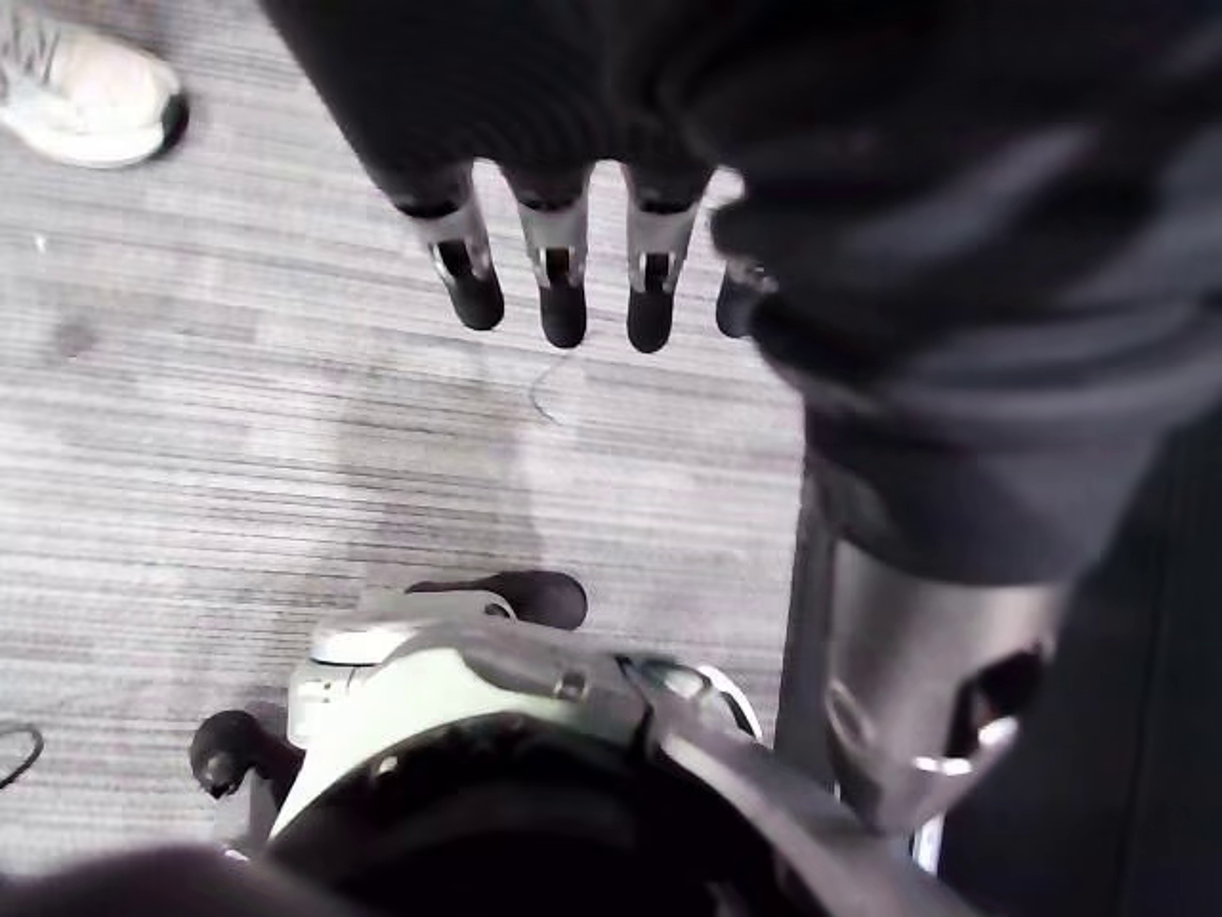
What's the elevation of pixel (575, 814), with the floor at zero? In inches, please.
18.6 in

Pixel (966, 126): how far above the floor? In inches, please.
22.3 in

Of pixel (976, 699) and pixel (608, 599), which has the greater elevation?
pixel (976, 699)

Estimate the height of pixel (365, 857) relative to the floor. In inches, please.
18.3 in

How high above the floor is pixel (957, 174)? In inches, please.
22.3 in

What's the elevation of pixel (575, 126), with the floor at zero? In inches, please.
20.9 in

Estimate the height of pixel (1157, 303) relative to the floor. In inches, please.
22.3 in

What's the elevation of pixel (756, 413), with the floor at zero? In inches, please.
0.0 in

